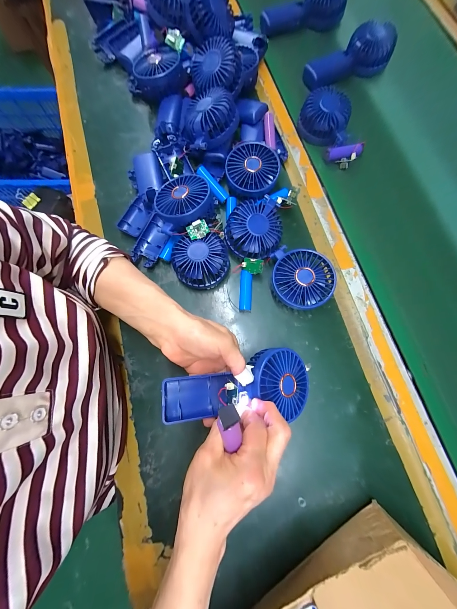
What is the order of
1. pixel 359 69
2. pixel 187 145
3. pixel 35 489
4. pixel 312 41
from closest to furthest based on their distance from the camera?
pixel 35 489, pixel 187 145, pixel 359 69, pixel 312 41

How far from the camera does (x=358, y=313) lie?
0.33 meters

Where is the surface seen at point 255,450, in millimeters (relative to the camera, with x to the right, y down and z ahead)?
(23, 122, 184)

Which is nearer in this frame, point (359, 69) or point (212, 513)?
point (212, 513)

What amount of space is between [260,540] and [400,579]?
176mm

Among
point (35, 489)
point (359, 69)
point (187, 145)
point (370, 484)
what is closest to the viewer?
point (35, 489)

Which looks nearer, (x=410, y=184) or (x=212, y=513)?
(x=212, y=513)

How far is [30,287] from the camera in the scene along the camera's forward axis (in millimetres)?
213

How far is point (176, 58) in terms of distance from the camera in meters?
0.40

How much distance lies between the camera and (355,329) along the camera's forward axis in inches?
12.90

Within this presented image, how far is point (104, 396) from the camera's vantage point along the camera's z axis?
0.24 m

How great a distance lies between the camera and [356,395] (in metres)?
0.31

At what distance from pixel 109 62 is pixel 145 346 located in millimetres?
638

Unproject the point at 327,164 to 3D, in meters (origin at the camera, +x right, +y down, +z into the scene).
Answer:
(0.184, -0.260, 0.412)

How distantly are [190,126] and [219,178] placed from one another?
0.303ft

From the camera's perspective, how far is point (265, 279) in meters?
0.36

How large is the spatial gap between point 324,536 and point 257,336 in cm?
25.7

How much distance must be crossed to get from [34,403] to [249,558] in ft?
1.02

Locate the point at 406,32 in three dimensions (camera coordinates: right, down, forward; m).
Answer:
(0.435, -0.665, 0.541)

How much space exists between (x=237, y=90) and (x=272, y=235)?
0.938 feet

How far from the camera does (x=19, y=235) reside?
22.3cm

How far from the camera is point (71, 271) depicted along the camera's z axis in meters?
0.28
